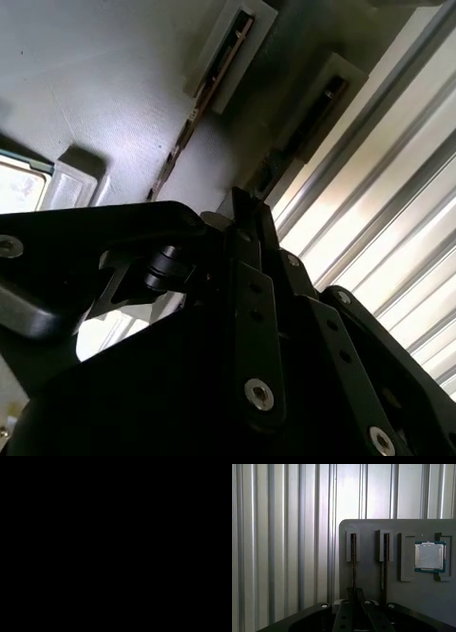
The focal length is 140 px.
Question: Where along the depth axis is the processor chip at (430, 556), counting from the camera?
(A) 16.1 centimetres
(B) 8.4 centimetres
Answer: (A) 16.1 centimetres

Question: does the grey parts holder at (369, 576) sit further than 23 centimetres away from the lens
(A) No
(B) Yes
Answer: (A) No

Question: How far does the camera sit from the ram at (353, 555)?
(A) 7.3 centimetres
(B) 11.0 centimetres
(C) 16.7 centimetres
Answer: (C) 16.7 centimetres

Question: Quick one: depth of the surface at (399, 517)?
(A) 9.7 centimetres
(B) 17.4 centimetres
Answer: (B) 17.4 centimetres

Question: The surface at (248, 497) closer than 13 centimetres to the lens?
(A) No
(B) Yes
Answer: (A) No

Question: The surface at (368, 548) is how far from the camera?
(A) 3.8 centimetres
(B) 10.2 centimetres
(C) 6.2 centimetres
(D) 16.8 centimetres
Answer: (D) 16.8 centimetres

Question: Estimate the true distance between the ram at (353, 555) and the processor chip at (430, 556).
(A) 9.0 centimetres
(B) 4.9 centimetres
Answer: (A) 9.0 centimetres

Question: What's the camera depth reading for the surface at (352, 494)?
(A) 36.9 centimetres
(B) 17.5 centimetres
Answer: (B) 17.5 centimetres

